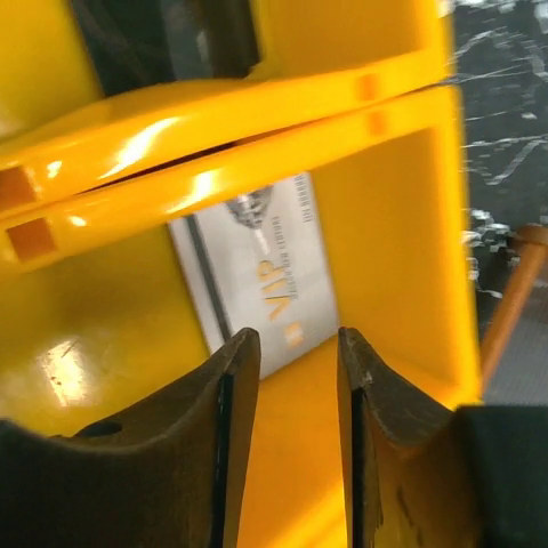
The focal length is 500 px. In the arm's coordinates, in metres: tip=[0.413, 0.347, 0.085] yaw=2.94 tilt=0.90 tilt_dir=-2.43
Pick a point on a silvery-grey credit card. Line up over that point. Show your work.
Silvery-grey credit card: pixel (264, 268)
Spot straight below the gripper: (208, 300)
Error right in the picture ≈ 0.024 m
Error up in the picture ≈ 0.010 m
Picture right, in the arm's axes = (cos(yaw), sin(yaw)) = (cos(2.94), sin(2.94)) = (-0.980, 0.200)
Picture up, in the arm's axes = (-sin(yaw), cos(yaw)) = (-0.200, -0.980)
Move = error right × picture right + error up × picture up = 0.024 × (-0.980, 0.200) + 0.010 × (-0.200, -0.980) = (-0.026, -0.005) m
Goal = tip + move = (0.413, 0.347) + (-0.026, -0.005) = (0.387, 0.342) m
Length of the move = √((-0.026)² + (-0.005)²) = 0.026 m
Lined up before the move (within 0.02 m)? 0.026 ≥ 0.02, so no
